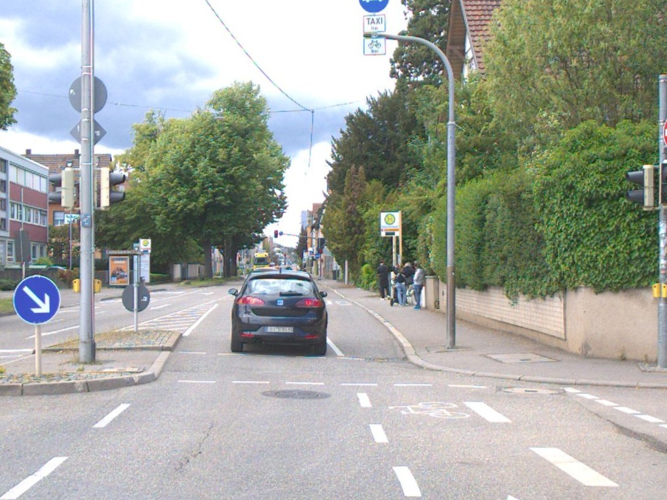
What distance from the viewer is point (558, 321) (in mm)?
17678

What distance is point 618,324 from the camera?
625 inches

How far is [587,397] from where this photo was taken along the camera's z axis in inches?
488

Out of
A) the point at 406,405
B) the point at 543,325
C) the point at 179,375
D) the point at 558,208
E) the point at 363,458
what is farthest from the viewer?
the point at 543,325

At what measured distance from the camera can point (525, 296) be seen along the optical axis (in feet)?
66.7

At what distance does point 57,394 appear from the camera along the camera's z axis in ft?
38.8

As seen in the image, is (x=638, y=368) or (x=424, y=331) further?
(x=424, y=331)

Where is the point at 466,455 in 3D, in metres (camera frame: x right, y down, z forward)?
(1.11, 1.62, 8.41)

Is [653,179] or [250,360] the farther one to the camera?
[250,360]

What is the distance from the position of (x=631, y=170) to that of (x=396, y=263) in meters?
27.5

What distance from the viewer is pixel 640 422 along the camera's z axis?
409 inches

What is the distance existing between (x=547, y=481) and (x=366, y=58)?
1235 cm

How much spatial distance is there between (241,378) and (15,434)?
16.0 feet

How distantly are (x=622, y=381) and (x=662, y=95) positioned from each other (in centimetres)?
660

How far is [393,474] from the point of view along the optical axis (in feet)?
24.9

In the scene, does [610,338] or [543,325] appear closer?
[610,338]

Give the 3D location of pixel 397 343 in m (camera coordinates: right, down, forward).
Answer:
(1.31, 1.86, 20.83)

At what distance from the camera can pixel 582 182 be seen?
15.7 m

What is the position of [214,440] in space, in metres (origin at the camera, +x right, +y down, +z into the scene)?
(-1.07, 1.63, 8.94)

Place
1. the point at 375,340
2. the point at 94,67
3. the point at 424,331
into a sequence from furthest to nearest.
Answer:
the point at 424,331 → the point at 375,340 → the point at 94,67

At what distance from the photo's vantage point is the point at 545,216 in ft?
56.4

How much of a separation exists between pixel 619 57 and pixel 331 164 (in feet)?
177

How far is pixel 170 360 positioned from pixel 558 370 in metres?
5.94
